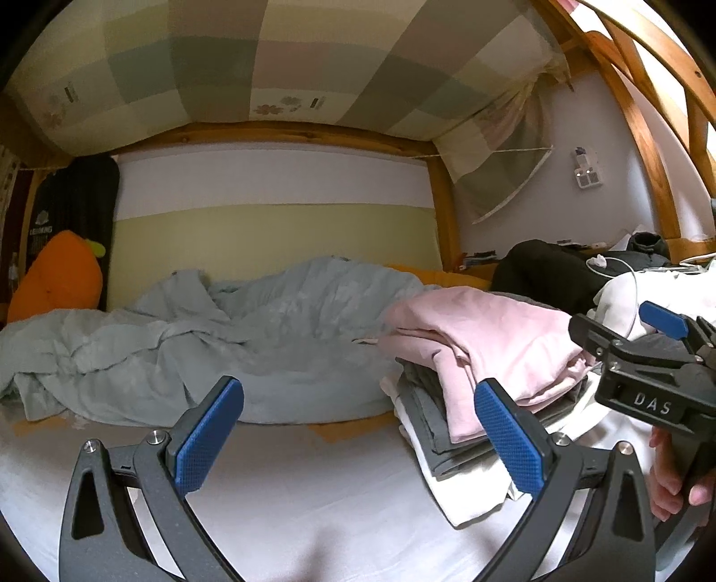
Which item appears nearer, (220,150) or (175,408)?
(175,408)

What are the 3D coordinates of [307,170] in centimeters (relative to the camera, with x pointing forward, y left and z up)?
(102.4, 19.9, 52.6)

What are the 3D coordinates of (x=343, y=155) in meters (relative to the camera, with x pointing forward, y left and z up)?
(1.084, 0.057, 0.627)

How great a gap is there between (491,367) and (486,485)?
9.6 centimetres

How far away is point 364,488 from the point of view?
0.216 m

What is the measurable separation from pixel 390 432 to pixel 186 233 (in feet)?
3.026

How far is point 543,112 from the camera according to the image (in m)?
0.608

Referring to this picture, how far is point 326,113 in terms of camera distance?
0.844 m

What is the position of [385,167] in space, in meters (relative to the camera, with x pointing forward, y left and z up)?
(1.164, -0.136, 0.610)

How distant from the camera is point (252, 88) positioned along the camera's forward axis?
613 mm

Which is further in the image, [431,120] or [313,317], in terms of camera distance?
[431,120]

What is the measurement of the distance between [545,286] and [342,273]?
55.4 centimetres

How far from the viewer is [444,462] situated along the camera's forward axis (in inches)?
7.06

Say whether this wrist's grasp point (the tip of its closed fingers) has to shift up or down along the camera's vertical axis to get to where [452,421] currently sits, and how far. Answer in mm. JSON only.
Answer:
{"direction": "down", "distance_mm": 48}

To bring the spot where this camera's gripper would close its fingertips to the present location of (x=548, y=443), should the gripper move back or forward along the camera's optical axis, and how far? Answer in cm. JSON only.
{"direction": "back", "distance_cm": 7.1}

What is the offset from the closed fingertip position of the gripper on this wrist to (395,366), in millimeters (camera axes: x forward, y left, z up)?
(300, -63, -73)

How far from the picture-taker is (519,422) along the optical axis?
72 millimetres

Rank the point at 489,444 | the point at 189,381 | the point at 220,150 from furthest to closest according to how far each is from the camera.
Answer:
1. the point at 220,150
2. the point at 189,381
3. the point at 489,444

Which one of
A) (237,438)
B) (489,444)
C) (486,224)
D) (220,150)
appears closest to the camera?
(489,444)

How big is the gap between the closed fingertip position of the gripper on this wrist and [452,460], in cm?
12.5

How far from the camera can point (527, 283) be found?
2.082 ft

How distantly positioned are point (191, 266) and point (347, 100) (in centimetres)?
78.7

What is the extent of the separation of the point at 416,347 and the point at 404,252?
3.253 ft

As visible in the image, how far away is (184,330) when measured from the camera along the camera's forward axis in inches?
18.70

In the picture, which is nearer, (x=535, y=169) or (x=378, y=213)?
(x=535, y=169)

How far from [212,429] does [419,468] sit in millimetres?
235

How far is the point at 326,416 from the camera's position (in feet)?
1.214
